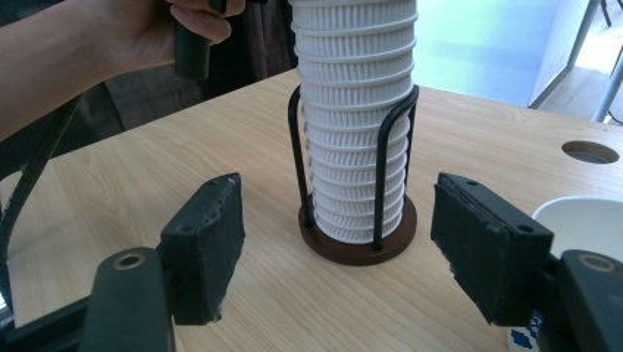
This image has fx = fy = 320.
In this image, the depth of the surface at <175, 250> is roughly 2.7 inches.
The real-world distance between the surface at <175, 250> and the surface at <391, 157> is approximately 6.9 inches.
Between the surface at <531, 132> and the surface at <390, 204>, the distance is 10.7 inches.
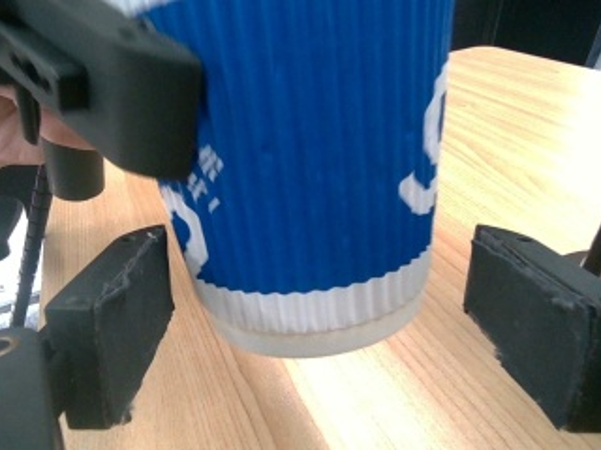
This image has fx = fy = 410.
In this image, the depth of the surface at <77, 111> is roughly 2.6 inches.
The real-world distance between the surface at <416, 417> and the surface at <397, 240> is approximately 4.5 inches.
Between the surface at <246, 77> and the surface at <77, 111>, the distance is 1.2 inches.
